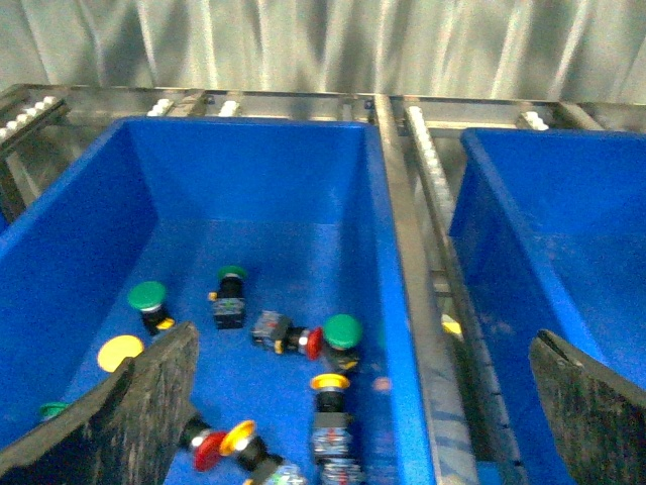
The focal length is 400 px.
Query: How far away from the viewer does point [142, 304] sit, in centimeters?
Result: Around 44.8 centimeters
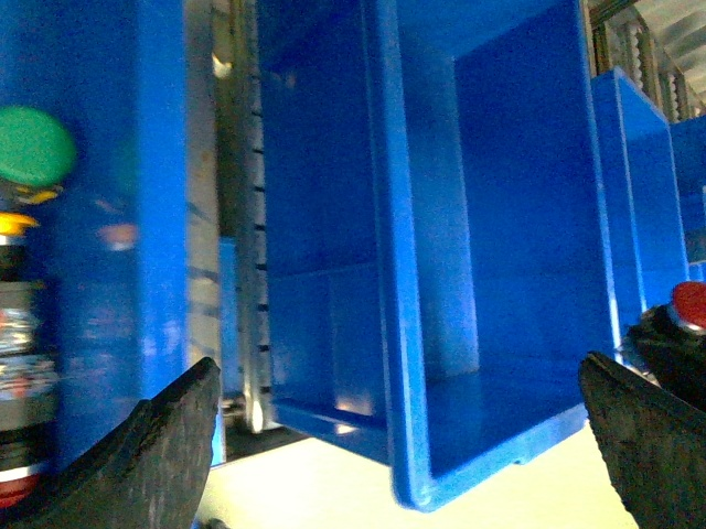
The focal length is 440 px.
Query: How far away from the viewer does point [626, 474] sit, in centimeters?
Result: Around 8.1 centimeters
